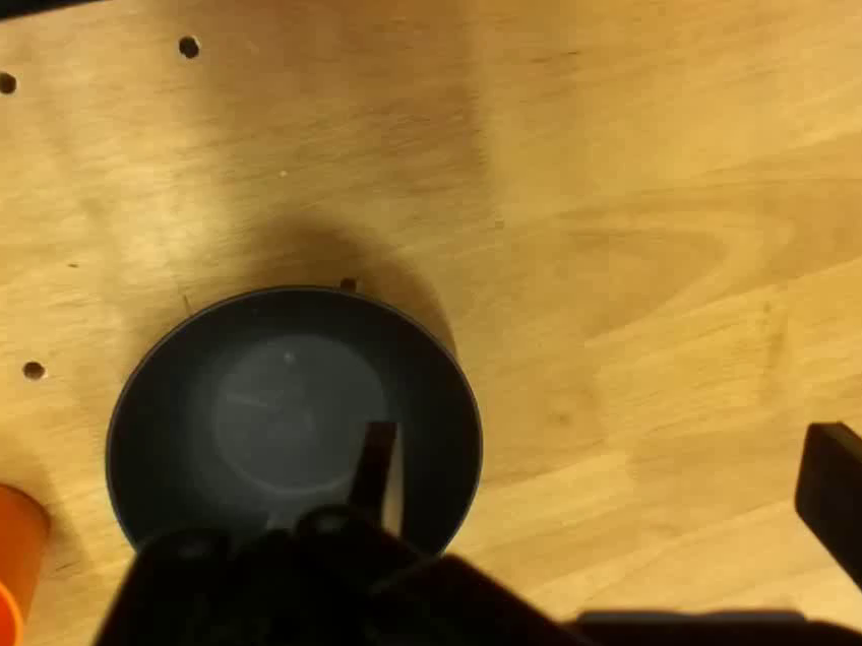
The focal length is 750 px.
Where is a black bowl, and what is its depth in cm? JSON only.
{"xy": [293, 364], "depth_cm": 39.1}
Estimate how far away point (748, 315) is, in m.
0.44
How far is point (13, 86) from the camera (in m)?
0.33
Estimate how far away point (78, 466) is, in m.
0.39
